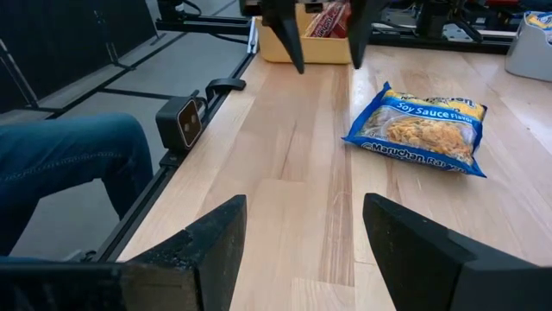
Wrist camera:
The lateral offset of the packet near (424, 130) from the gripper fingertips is 0.143 m right.
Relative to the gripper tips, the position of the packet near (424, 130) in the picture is higher.
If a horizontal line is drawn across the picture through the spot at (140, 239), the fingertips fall above it.
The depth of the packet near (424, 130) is 0.289 m.
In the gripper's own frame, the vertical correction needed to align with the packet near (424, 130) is 0.020 m down.
